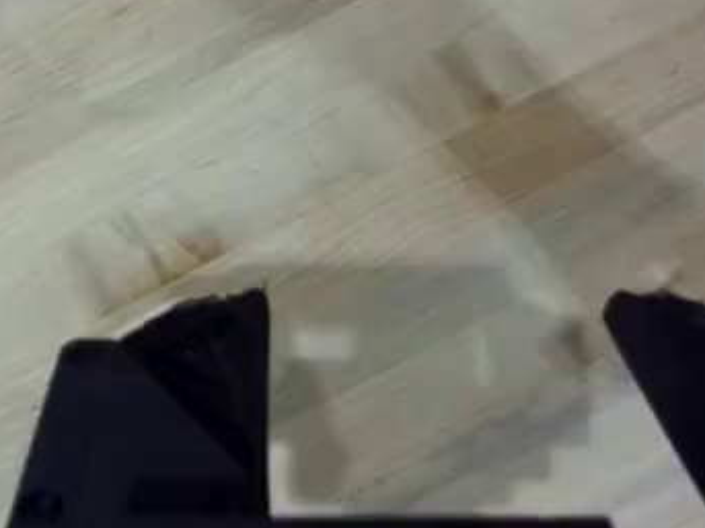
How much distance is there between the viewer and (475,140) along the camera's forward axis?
1.327 ft

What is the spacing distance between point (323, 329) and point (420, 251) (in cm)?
6.5

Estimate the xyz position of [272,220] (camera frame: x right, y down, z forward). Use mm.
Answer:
(-43, -23, 392)

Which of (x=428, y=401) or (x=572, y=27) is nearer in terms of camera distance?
(x=428, y=401)

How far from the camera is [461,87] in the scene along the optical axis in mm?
407

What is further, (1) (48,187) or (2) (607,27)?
(2) (607,27)

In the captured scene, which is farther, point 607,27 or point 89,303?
point 607,27

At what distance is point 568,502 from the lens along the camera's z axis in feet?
1.275

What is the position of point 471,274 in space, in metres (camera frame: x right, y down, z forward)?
(0.061, 0.005, 0.397)

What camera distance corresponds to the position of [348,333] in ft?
1.277

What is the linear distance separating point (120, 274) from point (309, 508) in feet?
0.507

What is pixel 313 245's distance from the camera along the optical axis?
39.2 cm

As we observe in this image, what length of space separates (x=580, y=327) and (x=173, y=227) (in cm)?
21.6

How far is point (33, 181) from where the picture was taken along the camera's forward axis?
15.15 inches

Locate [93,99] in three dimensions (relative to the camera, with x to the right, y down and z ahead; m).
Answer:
(-0.140, -0.089, 0.392)

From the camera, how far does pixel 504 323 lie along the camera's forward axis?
15.58 inches

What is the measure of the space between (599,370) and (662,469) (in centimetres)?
5.6

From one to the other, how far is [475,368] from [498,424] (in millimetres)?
30

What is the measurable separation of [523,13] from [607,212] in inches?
4.55

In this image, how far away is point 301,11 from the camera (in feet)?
1.329

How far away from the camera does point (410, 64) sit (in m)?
0.406
